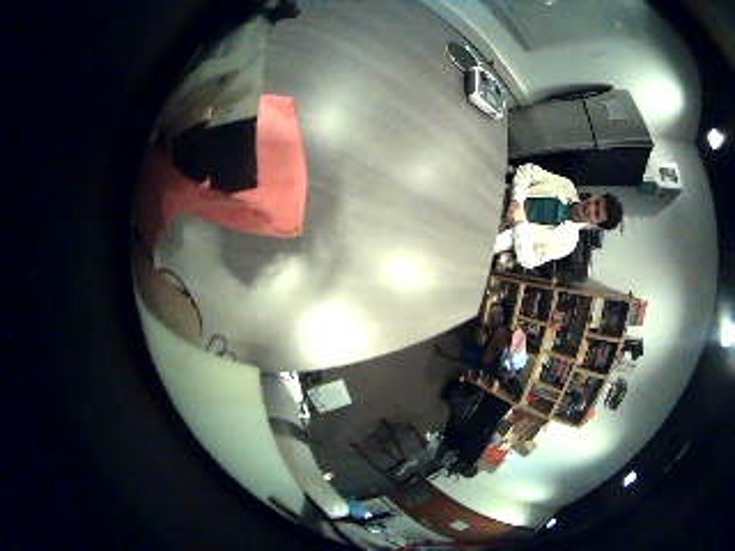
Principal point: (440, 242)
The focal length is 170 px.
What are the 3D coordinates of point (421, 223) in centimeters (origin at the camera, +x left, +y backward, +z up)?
(4.1, -36.1, 4.0)

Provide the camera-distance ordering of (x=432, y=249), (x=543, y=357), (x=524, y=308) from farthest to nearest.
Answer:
(x=524, y=308), (x=543, y=357), (x=432, y=249)

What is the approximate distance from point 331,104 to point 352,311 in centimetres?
36.1

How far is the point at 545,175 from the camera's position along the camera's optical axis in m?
0.915

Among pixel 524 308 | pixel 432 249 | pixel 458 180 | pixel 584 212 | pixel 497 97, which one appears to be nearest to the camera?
pixel 432 249

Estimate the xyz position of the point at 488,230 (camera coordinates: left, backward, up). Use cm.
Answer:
(-15.1, -53.9, 3.8)

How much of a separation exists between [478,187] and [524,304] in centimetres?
181.5

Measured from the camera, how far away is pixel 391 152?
0.983ft

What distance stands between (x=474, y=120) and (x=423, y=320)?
1.936 ft

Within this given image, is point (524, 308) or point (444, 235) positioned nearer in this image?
point (444, 235)

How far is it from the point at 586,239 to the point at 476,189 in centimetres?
175.5

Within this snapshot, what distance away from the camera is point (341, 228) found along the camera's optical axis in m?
0.251

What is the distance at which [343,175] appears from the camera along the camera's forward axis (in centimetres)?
24.5

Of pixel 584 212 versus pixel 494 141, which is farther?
pixel 584 212

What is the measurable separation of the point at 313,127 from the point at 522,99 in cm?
225.4

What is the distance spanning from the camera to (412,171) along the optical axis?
33.4 centimetres

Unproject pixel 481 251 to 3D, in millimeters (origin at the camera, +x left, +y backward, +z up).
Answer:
(-123, -519, -27)

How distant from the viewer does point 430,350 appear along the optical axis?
1441mm

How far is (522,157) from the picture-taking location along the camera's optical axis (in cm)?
155.3

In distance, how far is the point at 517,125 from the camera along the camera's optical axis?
1576mm

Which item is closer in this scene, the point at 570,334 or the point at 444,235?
the point at 444,235

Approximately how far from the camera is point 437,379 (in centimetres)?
152.8

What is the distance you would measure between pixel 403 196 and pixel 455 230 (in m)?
0.168
